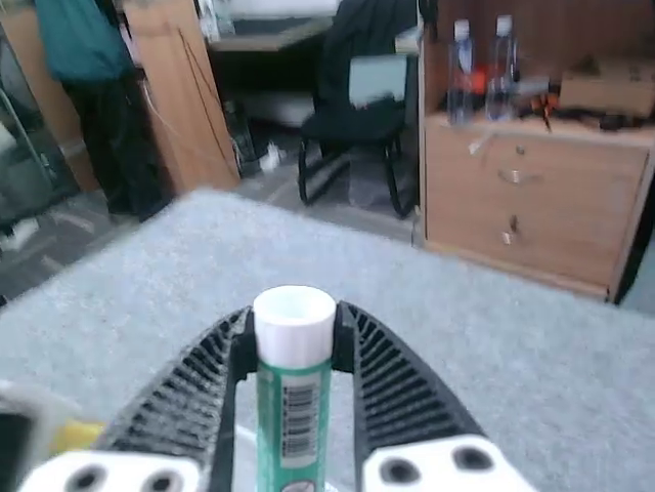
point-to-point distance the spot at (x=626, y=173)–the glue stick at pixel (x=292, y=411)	1.158 m
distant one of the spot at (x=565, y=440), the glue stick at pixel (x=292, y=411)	the spot at (x=565, y=440)
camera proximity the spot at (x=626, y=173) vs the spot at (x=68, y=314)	the spot at (x=68, y=314)
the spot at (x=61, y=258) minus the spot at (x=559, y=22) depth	0.853 m
